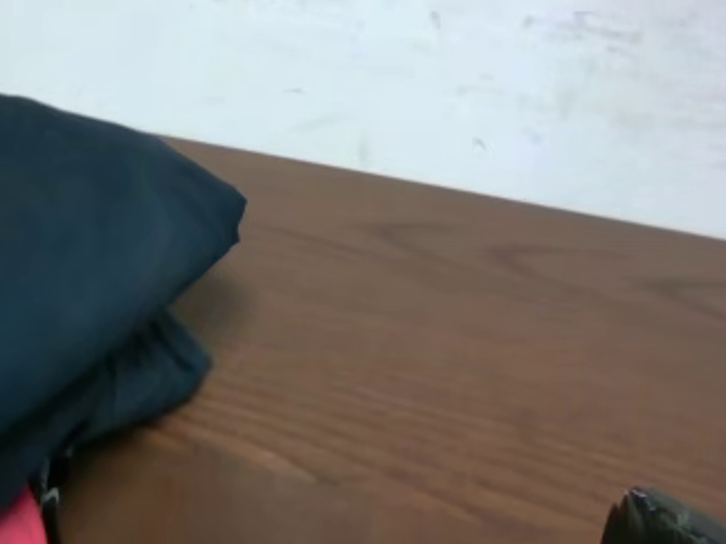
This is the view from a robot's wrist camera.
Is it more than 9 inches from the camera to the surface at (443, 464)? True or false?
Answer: true
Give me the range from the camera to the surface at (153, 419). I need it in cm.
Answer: 33.5
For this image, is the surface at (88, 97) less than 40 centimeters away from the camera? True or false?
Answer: false
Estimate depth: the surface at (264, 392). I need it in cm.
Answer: 36.7
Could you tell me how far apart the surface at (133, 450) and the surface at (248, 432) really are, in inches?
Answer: 2.1
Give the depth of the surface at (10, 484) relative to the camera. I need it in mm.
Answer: 224
